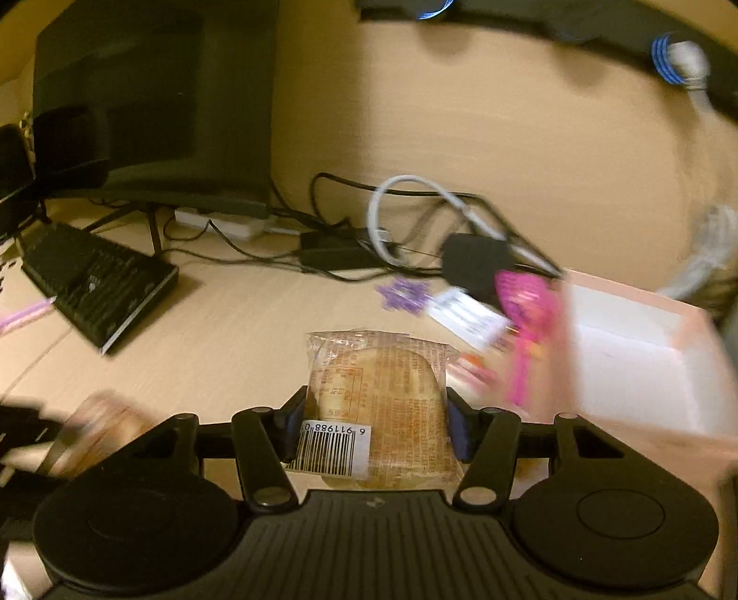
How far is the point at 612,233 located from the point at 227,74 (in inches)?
17.39

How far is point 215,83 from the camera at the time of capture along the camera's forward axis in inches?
10.92

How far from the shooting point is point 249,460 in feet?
0.223

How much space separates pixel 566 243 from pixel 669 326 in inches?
6.46

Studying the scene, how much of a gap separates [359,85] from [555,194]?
0.256m

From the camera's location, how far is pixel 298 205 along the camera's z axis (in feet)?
1.598

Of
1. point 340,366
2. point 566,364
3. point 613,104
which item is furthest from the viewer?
point 613,104

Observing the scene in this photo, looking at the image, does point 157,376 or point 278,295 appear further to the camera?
point 278,295

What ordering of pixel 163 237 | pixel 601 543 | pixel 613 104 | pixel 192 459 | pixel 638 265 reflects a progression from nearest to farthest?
pixel 601 543, pixel 192 459, pixel 613 104, pixel 638 265, pixel 163 237

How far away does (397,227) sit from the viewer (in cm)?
44.6

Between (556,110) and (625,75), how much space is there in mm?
95

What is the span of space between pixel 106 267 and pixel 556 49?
56.7 cm

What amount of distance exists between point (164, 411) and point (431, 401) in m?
0.249

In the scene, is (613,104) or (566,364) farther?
(613,104)

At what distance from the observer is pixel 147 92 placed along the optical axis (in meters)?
0.310

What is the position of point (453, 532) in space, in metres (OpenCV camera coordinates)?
(0.013, 0.037, 0.046)

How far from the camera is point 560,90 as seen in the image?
273 millimetres

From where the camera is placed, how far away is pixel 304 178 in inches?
18.09

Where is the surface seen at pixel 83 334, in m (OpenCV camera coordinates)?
(-0.319, 0.036, 0.296)

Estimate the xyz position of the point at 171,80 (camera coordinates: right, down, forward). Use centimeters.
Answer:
(-22.1, -24.8, 29.1)

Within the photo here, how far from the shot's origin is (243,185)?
1.077ft

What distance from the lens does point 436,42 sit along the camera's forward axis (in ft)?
0.973

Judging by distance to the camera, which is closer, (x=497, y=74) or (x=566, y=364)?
(x=566, y=364)
